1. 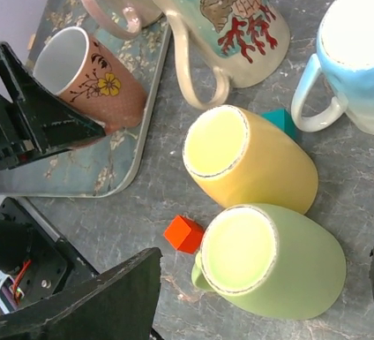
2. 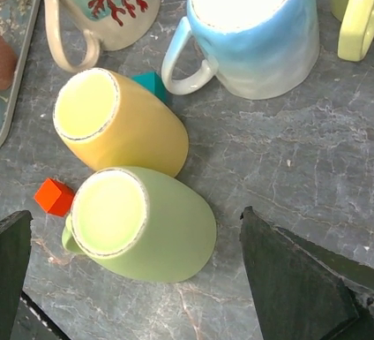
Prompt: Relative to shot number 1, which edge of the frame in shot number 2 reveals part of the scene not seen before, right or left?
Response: right

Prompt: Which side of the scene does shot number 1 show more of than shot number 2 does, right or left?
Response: left

